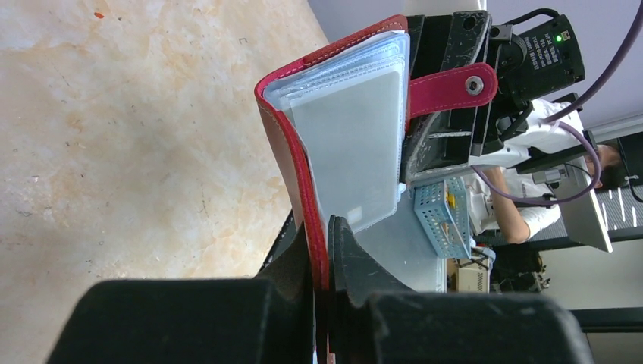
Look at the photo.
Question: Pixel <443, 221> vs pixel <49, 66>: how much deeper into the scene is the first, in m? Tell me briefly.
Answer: Approximately 0.584 m.

